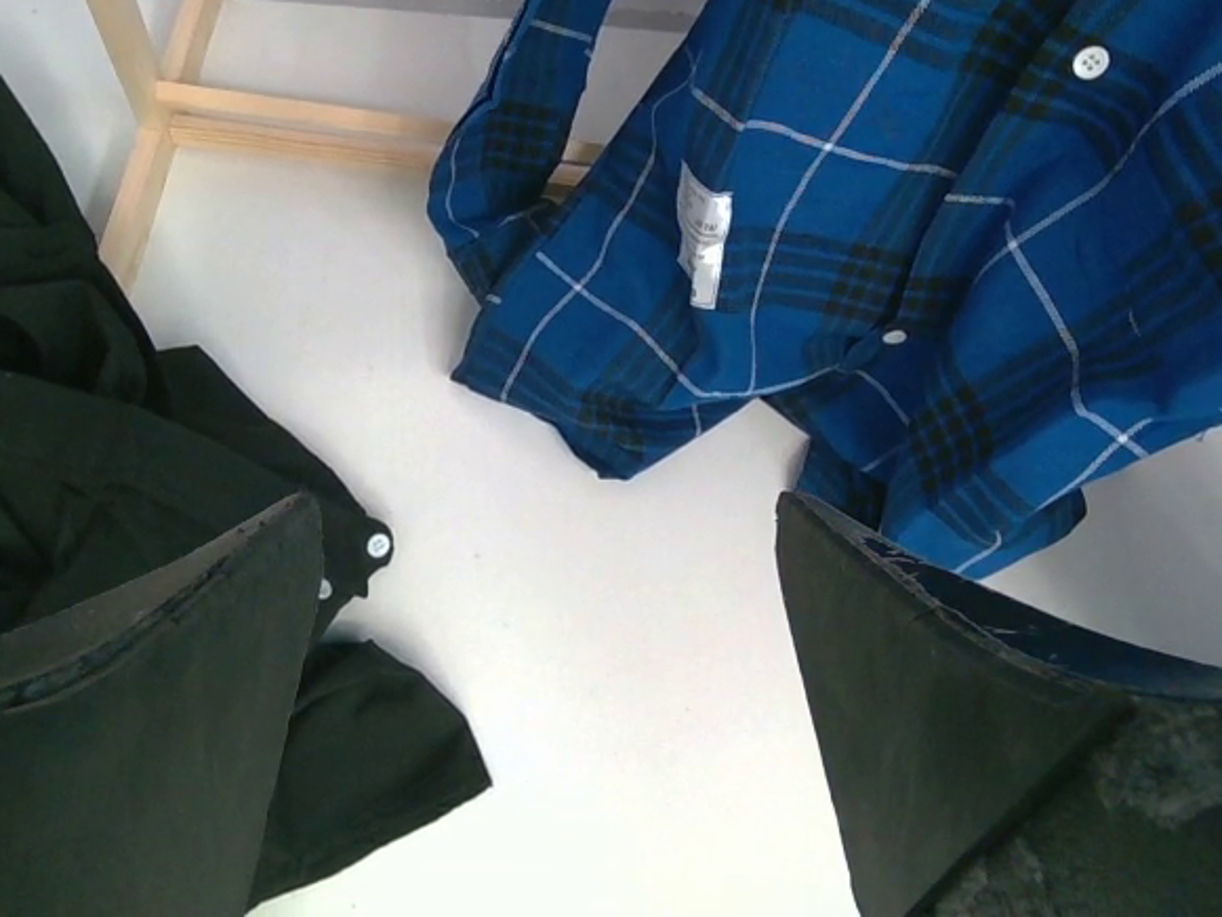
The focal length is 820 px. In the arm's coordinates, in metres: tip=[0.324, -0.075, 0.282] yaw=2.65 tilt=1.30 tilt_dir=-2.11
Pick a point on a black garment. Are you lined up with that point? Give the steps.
Black garment: pixel (59, 459)
Spot straight below the gripper: (468, 677)
Gap right in the picture ~ -0.164 m
Gap up in the picture ~ 0.070 m
Picture right, in the arm's axes = (cos(yaw), sin(yaw)) = (cos(2.65), sin(2.65)) = (-0.882, 0.472)
Picture up, in the arm's axes = (-sin(yaw), cos(yaw)) = (-0.472, -0.882)
Move = gap right * picture right + gap up * picture up = -0.164 * (-0.882, 0.472) + 0.070 * (-0.472, -0.882) = (0.112, -0.139) m
New position = tip + move = (0.324, -0.075) + (0.112, -0.139) = (0.436, -0.214) m
Length of the move = sqrt(0.112**2 + (-0.139)**2) = 0.179 m
Lined up (within 0.02 m)? 0.179 >= 0.02, so no
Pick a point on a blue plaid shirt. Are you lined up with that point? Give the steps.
Blue plaid shirt: pixel (911, 200)
Spot straight below the gripper: (468, 677)
Gap right in the picture ~ 0.154 m
Gap up in the picture ~ 0.156 m
Picture right, in the arm's axes = (cos(yaw), sin(yaw)) = (cos(2.65), sin(2.65)) = (-0.882, 0.472)
Picture up, in the arm's axes = (-sin(yaw), cos(yaw)) = (-0.472, -0.882)
Move = gap right * picture right + gap up * picture up = 0.154 * (-0.882, 0.472) + 0.156 * (-0.472, -0.882) = (-0.209, -0.065) m
New position = tip + move = (0.324, -0.075) + (-0.209, -0.065) = (0.115, -0.140) m
Length of the move = sqrt((-0.209)**2 + (-0.065)**2) = 0.219 m
Lined up (within 0.02 m)? 0.219 >= 0.02, so no
